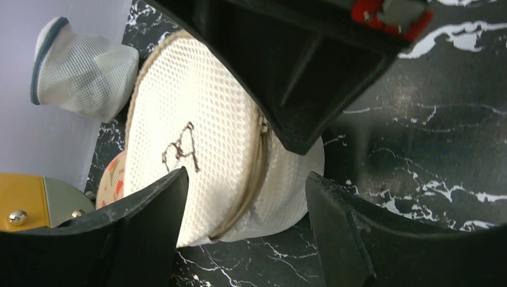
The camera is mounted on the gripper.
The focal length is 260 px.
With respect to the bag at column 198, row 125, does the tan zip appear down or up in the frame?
down
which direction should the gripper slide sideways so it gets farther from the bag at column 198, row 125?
right
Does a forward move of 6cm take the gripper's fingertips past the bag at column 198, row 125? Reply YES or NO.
YES
